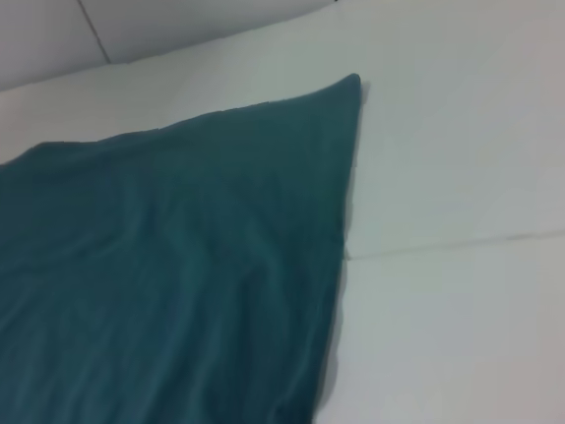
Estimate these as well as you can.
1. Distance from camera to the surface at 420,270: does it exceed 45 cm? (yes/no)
No.
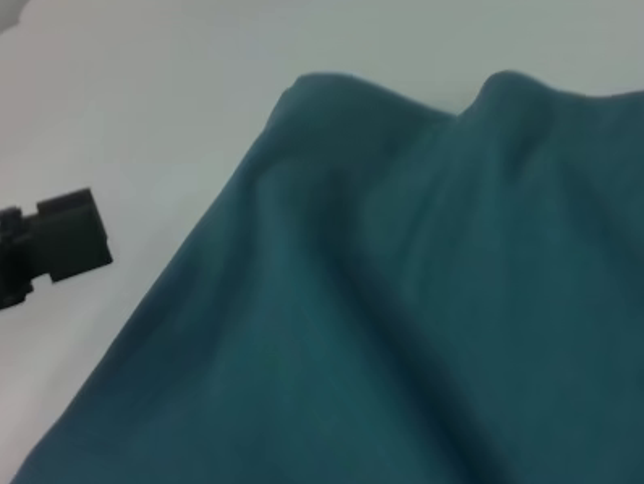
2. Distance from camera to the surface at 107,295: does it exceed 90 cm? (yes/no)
No.
